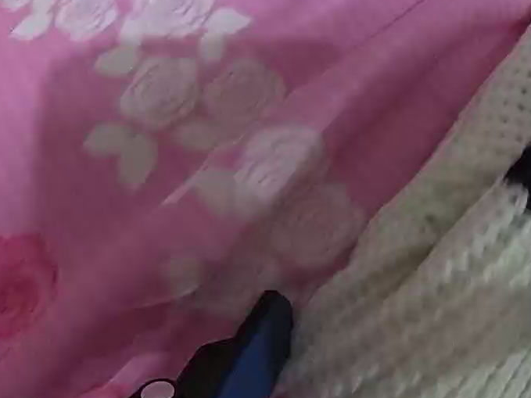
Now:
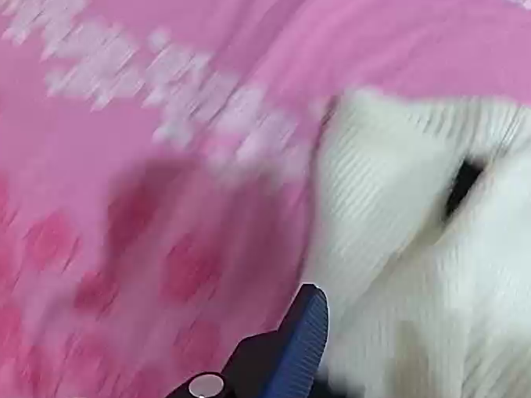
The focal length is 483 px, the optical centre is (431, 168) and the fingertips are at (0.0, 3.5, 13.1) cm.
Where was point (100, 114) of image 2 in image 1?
[24, 41]
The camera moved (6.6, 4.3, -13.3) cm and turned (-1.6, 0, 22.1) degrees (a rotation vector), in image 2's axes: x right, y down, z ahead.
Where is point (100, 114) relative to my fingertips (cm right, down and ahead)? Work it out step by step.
Match in image 1: (24, 41)
Lens distortion: too large to triangulate
Estimated depth ≈ 23.3 cm
Right of the camera ≈ -19.4 cm
Down from the camera ≈ -3.2 cm
From the fingertips = (right, down, depth) - fingertips = (-19.4, -3.2, 23.3) - (0.0, 3.5, 13.1) = (-19.4, -6.7, 10.2) cm
Between the fingers? no
